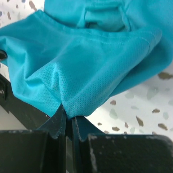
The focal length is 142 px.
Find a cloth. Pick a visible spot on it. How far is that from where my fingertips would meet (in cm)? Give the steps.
Where the fingertips would meet: pixel (69, 105), depth: about 14.9 cm
Cloth: pixel (78, 68), depth: about 13.3 cm
Ahead = object depth - fingertip depth = 13.3 - 14.9 = -1.6 cm
Right of the fingertips: about 0.9 cm
Down from the fingertips: about -3.7 cm
Distance = sqrt(ahead^2 + right^2 + down^2) = sqrt((-1.6)^2 + 0.9^2 + (-3.7)^2) = 4.1 cm
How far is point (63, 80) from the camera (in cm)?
12.1
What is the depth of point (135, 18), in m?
0.17
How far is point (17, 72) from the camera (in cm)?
19.5
